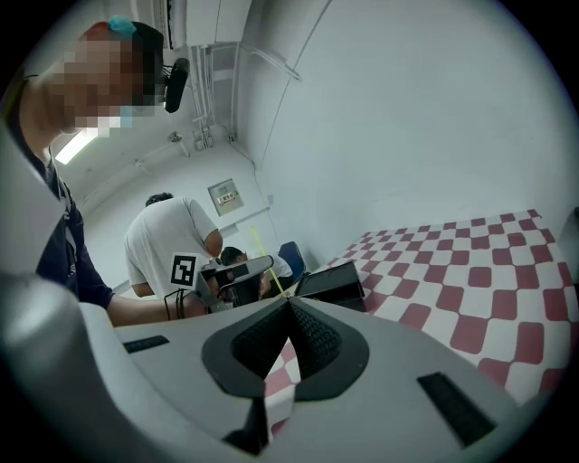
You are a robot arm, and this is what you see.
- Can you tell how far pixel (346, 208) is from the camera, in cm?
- About 102.5cm
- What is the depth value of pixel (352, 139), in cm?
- About 69.9cm
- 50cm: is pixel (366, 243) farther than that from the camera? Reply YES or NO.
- YES
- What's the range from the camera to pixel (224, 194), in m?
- About 2.222m
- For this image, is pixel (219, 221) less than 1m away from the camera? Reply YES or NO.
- NO
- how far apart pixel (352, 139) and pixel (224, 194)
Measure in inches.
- About 84.5in
